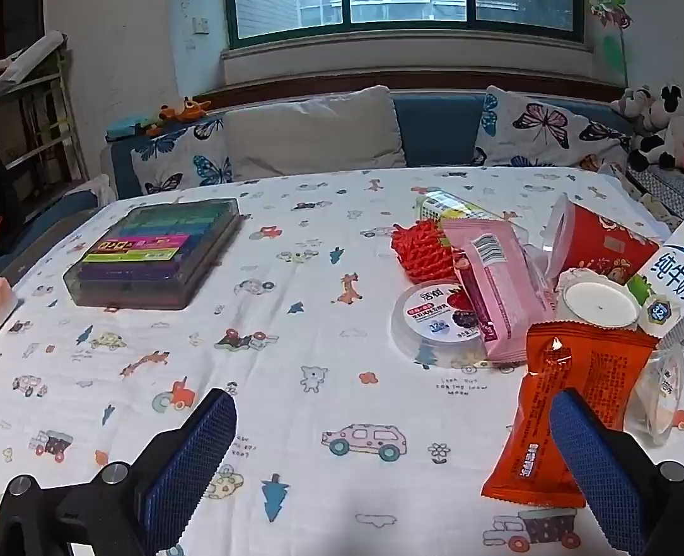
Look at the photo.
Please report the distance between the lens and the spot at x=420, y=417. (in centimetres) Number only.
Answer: 24.5
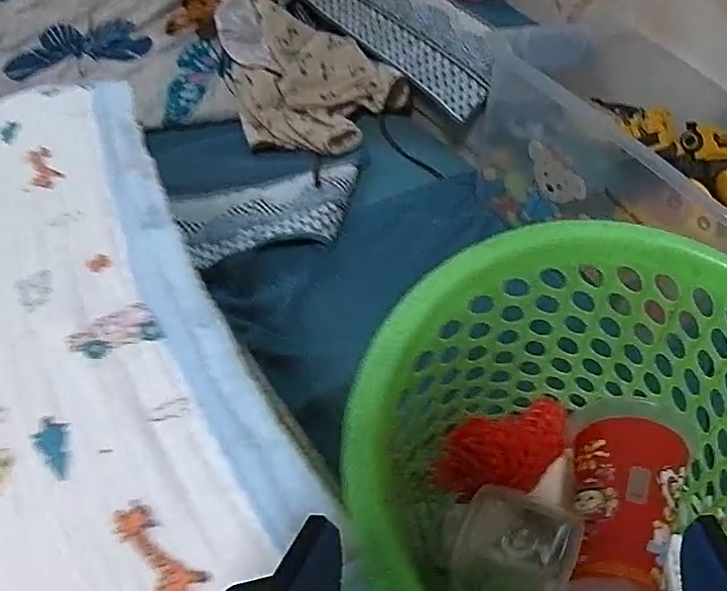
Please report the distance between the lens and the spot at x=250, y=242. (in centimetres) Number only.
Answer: 77.4
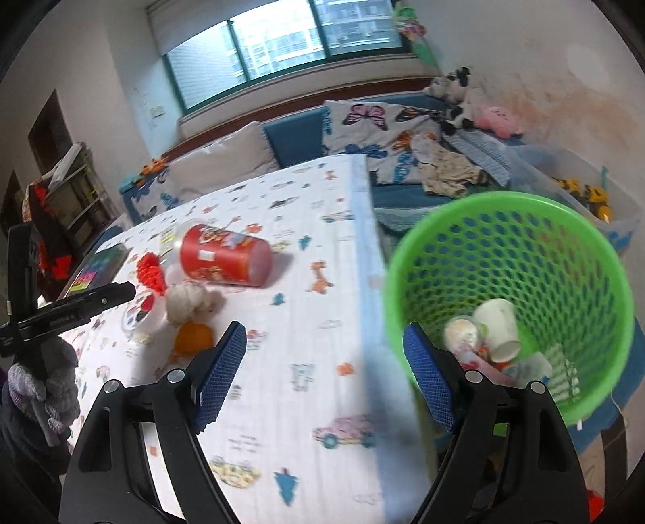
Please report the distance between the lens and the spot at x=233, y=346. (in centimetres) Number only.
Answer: 9.9
